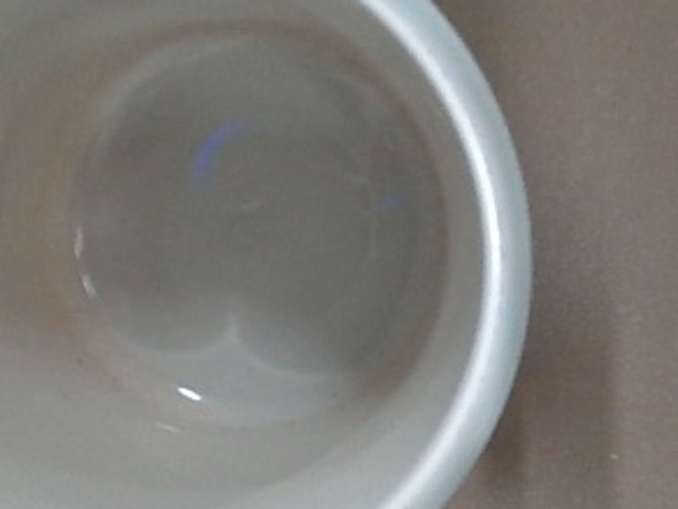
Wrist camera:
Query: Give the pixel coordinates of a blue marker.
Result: No blue marker in this image
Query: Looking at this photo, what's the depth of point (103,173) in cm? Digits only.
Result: 19.8
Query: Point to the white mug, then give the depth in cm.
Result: (152,270), 19.9 cm
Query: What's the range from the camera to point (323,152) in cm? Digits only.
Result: 19.5
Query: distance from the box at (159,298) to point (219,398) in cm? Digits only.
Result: No box in this image
